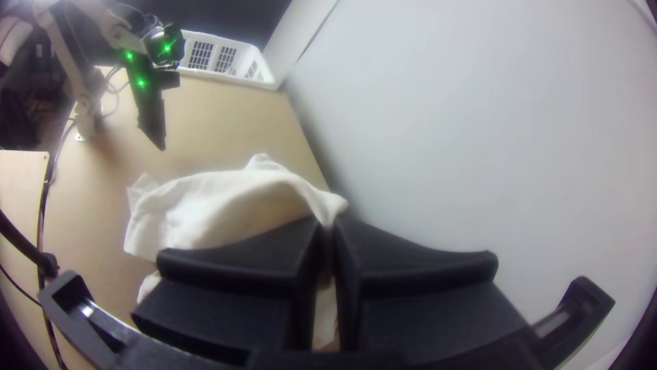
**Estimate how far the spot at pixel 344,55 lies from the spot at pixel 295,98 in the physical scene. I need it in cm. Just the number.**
37.9

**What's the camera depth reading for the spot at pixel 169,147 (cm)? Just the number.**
46.5

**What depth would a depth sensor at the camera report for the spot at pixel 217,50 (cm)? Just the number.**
96.1

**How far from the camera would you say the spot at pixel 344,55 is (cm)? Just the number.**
94.4

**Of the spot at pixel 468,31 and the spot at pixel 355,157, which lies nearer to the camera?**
spot at pixel 468,31

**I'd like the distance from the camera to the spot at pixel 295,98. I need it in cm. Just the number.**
120.3

